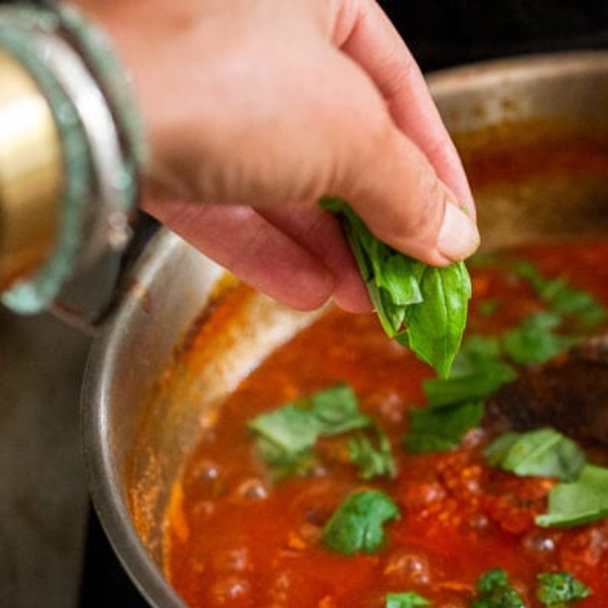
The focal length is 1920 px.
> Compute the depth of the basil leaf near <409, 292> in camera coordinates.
44.3cm.
